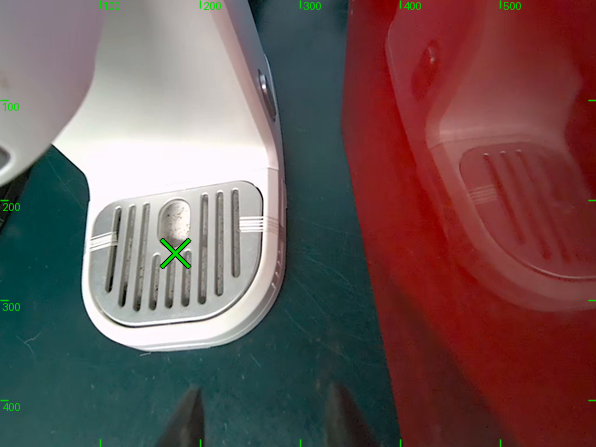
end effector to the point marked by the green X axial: 12.1 centimeters
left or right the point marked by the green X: left
